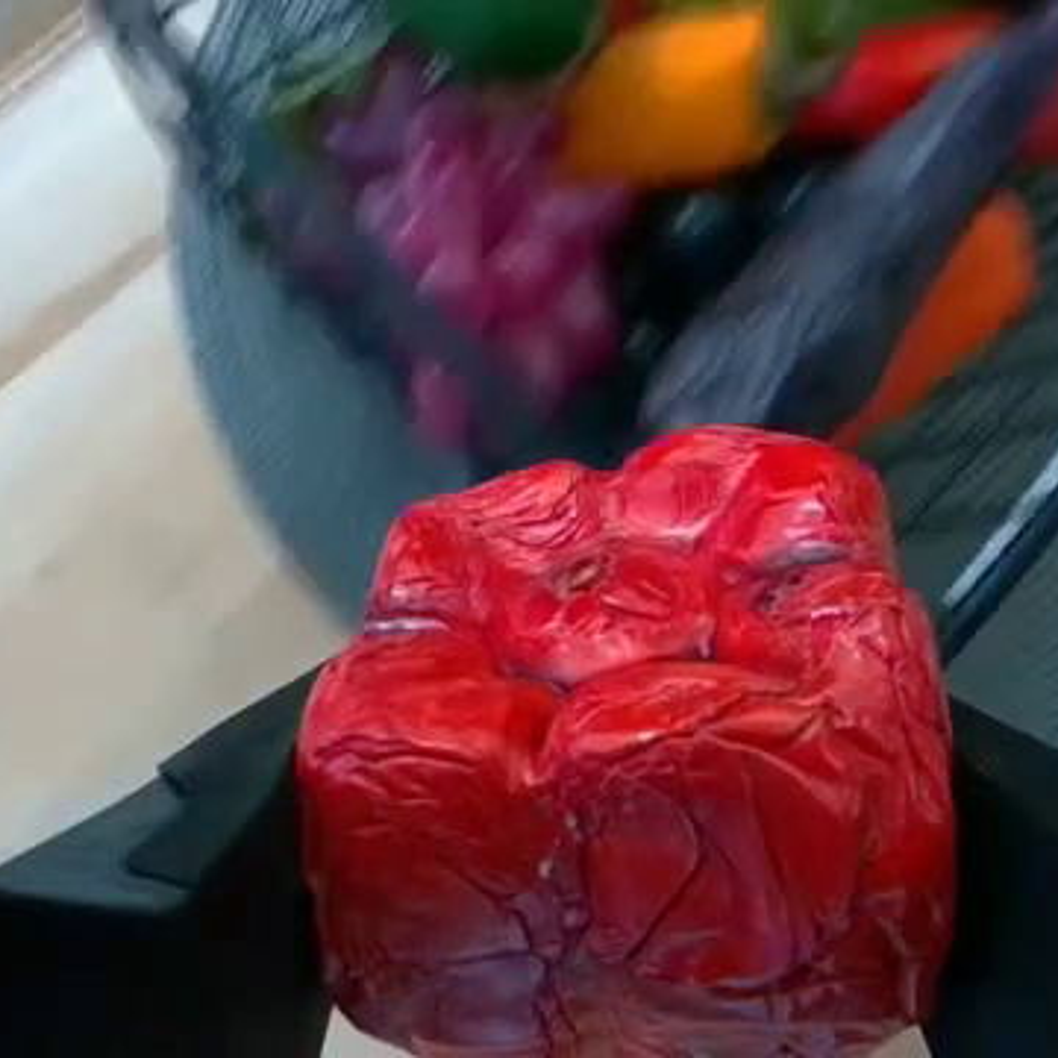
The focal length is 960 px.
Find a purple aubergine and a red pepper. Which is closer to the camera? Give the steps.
Purple aubergine: at (774, 365), depth ~ 20.2 cm
Red pepper: at (624, 753), depth ~ 7.0 cm
Depths: 7.0 < 20.2
Closer: red pepper
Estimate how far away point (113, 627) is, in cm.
24.6
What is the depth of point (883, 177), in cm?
21.4
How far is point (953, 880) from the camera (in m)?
0.08
